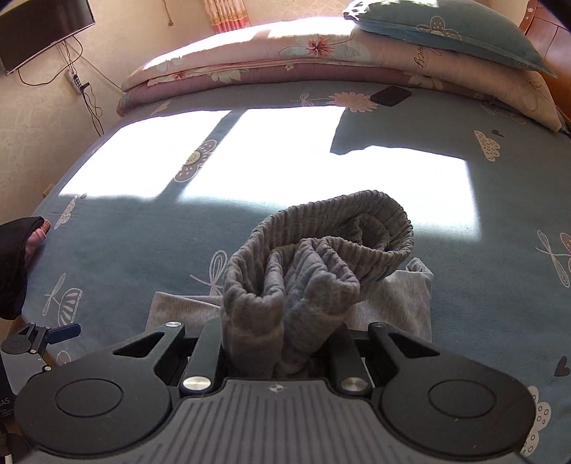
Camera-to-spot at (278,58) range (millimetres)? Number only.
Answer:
763
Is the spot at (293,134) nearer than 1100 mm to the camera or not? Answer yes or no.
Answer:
Yes
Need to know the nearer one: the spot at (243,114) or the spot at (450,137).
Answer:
spot at (450,137)
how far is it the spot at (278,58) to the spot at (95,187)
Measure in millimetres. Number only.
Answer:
743
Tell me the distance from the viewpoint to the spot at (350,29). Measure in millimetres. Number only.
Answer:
624
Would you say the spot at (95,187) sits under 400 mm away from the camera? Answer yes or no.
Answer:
No
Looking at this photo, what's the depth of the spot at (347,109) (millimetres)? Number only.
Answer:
631
